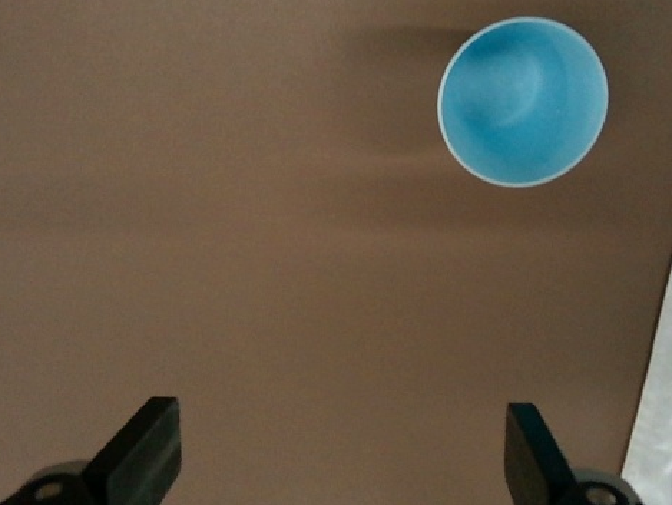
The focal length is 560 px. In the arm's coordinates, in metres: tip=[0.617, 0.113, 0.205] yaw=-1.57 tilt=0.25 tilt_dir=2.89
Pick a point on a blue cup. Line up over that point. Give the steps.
Blue cup: at (522, 96)
Spot straight below the gripper: (381, 211)
Gap right in the image: about 0.085 m
Gap up in the image: about 0.072 m
Image right, in the arm's axes = (cos(yaw), sin(yaw)) = (cos(-1.57), sin(-1.57)) = (0.001, -1.000)
Image up, in the arm's axes = (-sin(yaw), cos(yaw)) = (1.000, 0.001)
Move = gap right * image right + gap up * image up = 0.085 * (0.001, -1.000) + 0.072 * (1.000, 0.001) = (0.072, -0.085) m
New position = tip + move = (0.617, 0.113) + (0.072, -0.085) = (0.689, 0.028) m
Distance to move = sqrt(0.072^2 + (-0.085)^2) = 0.111 m
Lined up to begin with (within 0.02 m)? 0.111 >= 0.02, so no
